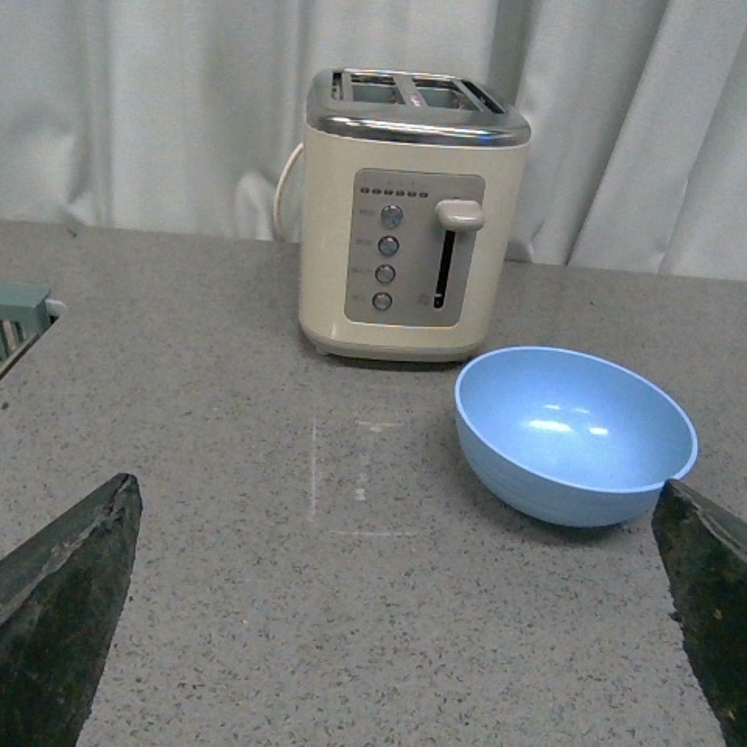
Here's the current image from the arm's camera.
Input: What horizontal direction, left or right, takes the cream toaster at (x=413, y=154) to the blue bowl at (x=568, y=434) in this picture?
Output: right
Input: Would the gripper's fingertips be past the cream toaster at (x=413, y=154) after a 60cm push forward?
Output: yes
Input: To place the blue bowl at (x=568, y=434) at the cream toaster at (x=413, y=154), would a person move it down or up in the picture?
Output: up
